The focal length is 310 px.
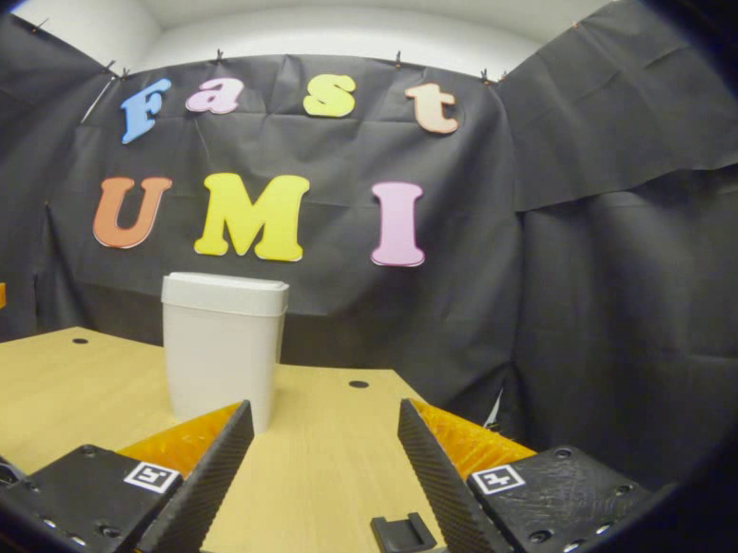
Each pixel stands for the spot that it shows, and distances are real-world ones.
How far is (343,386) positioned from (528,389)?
592mm

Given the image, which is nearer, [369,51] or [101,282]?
[101,282]

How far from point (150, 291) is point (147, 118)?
0.821 meters

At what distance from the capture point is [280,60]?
93.6 cm

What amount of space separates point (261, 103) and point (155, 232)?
26.36 inches

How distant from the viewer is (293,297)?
891mm

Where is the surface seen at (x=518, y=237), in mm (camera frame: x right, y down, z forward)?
(506, -146, 927)

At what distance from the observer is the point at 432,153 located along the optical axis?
37.57 inches

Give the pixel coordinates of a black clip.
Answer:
(403, 533)

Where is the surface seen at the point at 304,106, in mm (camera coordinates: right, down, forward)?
(-217, -717, 950)

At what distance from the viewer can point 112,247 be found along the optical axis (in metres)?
0.778

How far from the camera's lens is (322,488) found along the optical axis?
318 millimetres

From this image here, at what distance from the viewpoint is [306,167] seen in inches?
36.77

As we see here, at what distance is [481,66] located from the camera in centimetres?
101.0

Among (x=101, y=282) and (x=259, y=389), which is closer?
(x=259, y=389)

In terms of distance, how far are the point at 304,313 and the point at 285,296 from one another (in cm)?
38.9

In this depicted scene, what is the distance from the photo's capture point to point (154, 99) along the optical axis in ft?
2.751

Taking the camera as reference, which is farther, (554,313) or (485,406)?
(485,406)
